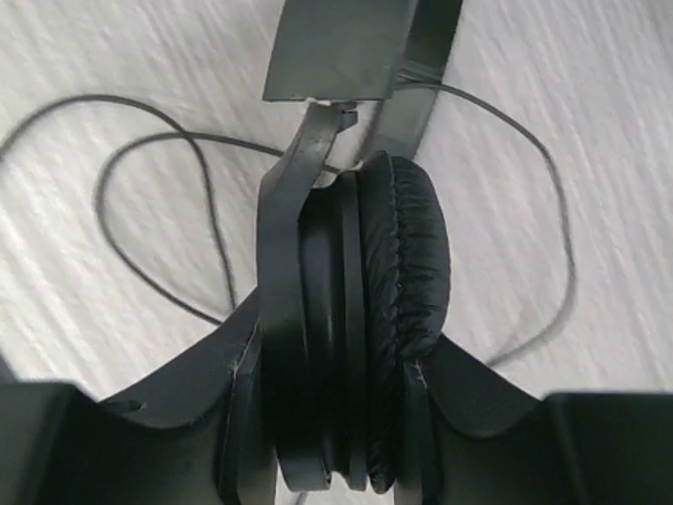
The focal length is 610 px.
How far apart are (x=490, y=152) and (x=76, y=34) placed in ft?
0.62

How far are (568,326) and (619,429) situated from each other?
0.31 metres

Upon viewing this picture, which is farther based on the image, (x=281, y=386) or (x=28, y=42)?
(x=28, y=42)

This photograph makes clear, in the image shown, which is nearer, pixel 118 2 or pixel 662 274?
pixel 118 2

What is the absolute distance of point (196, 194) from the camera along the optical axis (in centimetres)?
26.5

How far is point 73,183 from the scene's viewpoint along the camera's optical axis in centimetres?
25.4

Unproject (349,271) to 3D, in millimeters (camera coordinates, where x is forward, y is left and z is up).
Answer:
(105, -2, -3)

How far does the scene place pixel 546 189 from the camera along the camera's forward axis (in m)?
0.30

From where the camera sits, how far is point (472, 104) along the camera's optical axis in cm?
28.2

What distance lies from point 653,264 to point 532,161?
9.4 cm

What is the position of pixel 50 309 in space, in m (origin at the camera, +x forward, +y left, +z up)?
(0.263, 0.123, -0.024)

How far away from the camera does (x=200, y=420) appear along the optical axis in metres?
0.06

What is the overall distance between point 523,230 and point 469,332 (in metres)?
0.06

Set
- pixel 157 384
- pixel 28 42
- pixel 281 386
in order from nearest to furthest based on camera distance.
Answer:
pixel 157 384
pixel 281 386
pixel 28 42

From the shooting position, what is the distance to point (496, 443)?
4.5 cm

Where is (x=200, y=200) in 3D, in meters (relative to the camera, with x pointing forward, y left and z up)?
(0.266, 0.059, 0.023)

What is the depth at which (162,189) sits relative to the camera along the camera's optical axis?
26.2 centimetres

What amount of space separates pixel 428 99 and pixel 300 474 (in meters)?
0.20

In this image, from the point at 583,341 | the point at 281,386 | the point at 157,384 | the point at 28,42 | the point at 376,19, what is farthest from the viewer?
the point at 583,341

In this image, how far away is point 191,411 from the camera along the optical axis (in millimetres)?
70

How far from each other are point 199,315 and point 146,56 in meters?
0.11

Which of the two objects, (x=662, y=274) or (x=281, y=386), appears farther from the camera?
(x=662, y=274)

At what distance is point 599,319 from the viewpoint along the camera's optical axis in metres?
0.32
